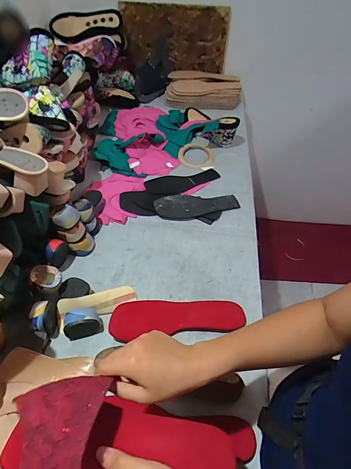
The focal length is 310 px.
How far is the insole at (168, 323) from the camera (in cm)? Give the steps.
Edges: (108, 326), (244, 312)
True size ≈ 25.7 cm
Apparent size = √((244 − 108)² + (326 − 312)²) = 137 px
Distance = focal length × true size ÷ apparent size = 310 × 25.7 ÷ 137 = 58.2 cm
